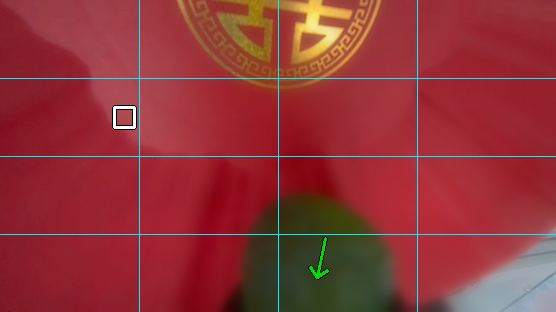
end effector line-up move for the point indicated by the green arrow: Left by 0 millimetres, up by 28 millimetres.
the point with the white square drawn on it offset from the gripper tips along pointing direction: 18 millimetres.
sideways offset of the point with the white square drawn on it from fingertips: Left by 64 millimetres.
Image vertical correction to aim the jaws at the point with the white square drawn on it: Up.
